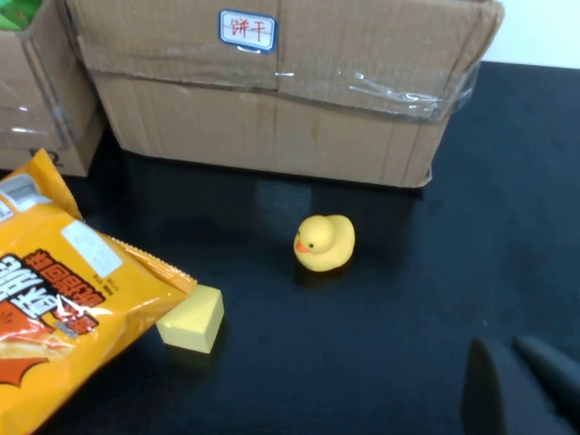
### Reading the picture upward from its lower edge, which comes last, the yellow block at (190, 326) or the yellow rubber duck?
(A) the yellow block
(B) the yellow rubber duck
(B) the yellow rubber duck

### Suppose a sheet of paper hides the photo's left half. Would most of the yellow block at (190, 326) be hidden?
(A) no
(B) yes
(B) yes

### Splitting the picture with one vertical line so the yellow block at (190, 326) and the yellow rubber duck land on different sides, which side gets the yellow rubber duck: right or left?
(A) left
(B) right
(B) right

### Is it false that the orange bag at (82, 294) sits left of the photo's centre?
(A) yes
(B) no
(B) no

